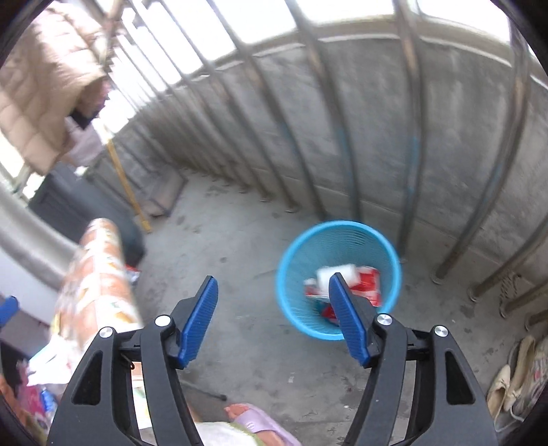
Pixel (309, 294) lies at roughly 48.6 centimetres from the camera.
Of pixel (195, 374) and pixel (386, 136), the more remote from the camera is pixel (195, 374).
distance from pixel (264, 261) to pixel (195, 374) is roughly 50.0 centimetres
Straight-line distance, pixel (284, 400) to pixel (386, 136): 74.5 centimetres.
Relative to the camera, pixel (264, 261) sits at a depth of 74.7 centimetres.
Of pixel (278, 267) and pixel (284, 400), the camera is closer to pixel (284, 400).
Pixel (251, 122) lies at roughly 72.8 centimetres from the camera.
